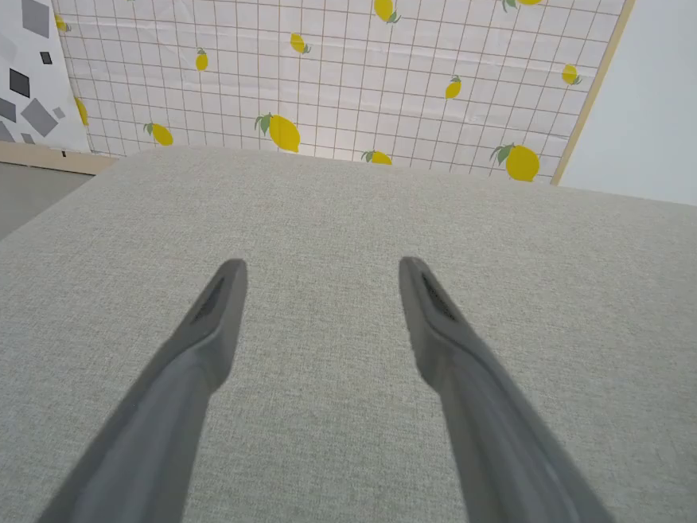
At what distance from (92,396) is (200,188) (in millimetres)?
230

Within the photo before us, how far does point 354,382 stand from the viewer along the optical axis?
0.716ft

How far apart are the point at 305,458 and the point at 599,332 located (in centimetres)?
20.4

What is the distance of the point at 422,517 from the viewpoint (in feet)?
0.58

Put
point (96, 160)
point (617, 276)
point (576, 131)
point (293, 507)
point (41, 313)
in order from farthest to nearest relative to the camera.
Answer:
point (96, 160) > point (576, 131) > point (617, 276) > point (41, 313) > point (293, 507)

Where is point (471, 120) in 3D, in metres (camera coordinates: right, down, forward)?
(0.278, -0.321, 0.892)

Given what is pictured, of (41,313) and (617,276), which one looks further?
(617,276)

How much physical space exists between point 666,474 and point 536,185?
0.34m

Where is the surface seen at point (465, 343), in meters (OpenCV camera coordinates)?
(0.022, 0.016, 0.078)

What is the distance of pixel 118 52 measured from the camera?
2.737 ft

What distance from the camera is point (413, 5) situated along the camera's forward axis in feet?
2.50

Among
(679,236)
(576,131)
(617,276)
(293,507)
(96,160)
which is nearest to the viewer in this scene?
(293,507)

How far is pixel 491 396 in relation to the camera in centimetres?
6.8

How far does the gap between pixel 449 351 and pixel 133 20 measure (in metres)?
1.04

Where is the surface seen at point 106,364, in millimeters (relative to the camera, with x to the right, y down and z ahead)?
(-138, 59, 209)

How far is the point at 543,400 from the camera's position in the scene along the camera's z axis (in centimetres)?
22.3

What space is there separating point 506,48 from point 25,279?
90.5cm

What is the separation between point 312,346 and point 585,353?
16.6cm

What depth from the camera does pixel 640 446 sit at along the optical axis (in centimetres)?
21.0

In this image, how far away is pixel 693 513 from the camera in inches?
7.44

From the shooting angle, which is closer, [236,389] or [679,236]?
[236,389]

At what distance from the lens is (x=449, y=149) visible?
93.5 centimetres

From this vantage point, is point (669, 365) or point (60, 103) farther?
point (60, 103)
